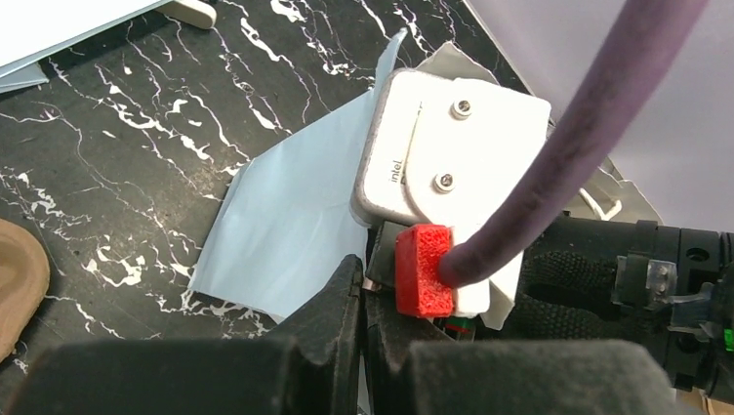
(1) Point <118, 96> nearer to the lens than point <542, 263>?
Solution: no
(2) How much distance separates the camera from point <537, 106> in centimetres?
Solution: about 10.8 cm
(3) I'd like to know the distance between point <537, 106> and point <542, 263>. In centimetres, please.
Solution: about 6.6 cm
(4) Point <212, 184> or point <344, 212>: which one is nearer the camera?
Solution: point <344, 212>
(5) Quick check: how far is point <41, 314> from point <719, 32> in centimetres?
Solution: about 71.2 cm
